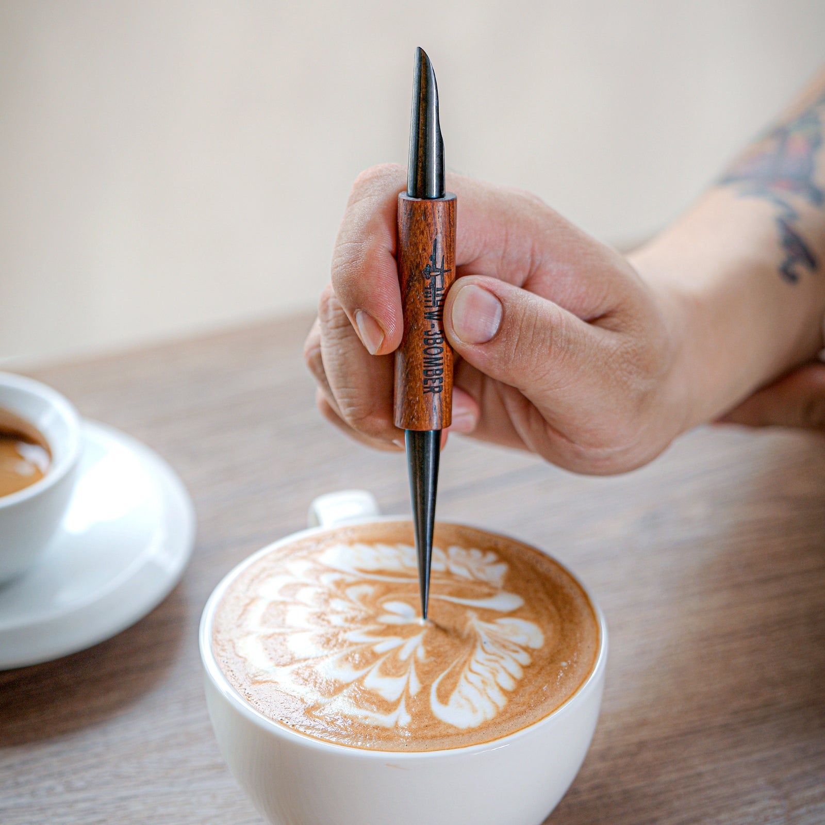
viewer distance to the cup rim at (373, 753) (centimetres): 27.9
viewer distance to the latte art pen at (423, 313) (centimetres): 31.0
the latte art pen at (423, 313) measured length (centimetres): 13.8
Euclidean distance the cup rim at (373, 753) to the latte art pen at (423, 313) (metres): 0.104
